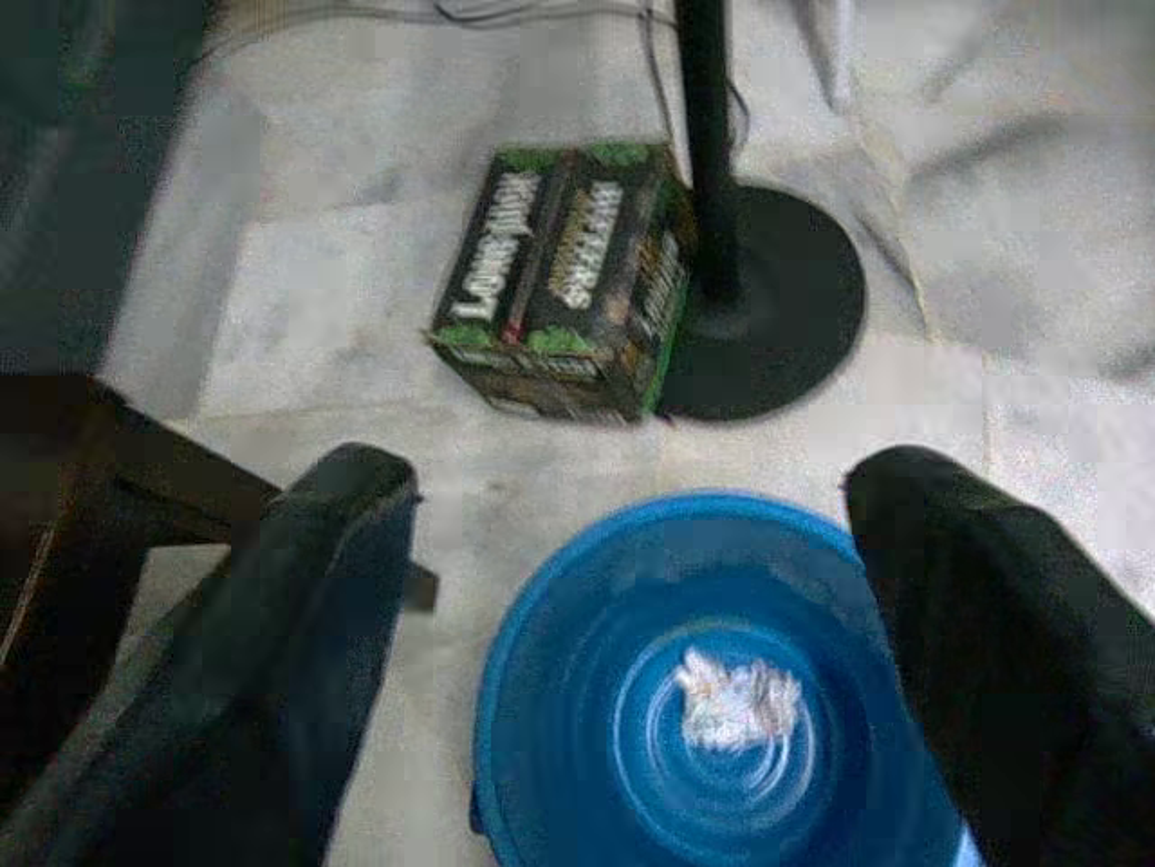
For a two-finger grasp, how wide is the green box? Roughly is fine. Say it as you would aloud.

nine inches

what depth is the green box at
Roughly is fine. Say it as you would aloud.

twenty-five inches

